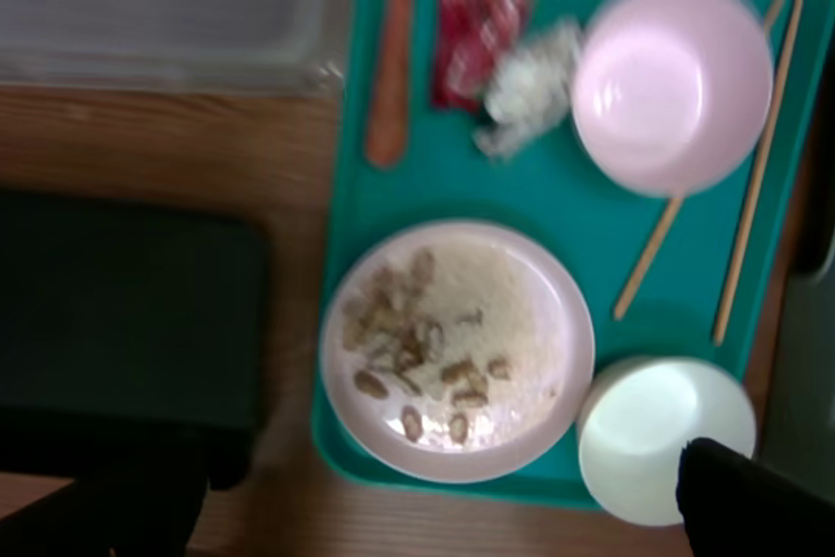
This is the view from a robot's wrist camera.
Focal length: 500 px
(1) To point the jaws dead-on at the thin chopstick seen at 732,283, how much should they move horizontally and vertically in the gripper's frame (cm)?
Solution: Right: 21 cm, down: 9 cm.
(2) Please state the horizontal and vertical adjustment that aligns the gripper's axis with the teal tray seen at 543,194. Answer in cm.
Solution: Right: 7 cm, down: 3 cm.
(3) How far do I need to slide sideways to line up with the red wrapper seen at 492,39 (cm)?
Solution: Right: 3 cm.
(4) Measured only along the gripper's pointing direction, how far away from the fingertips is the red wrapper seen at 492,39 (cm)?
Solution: 26 cm.
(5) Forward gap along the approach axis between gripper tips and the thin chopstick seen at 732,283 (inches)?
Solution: 10 in.
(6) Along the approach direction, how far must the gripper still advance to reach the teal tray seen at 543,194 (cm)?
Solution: 27 cm.
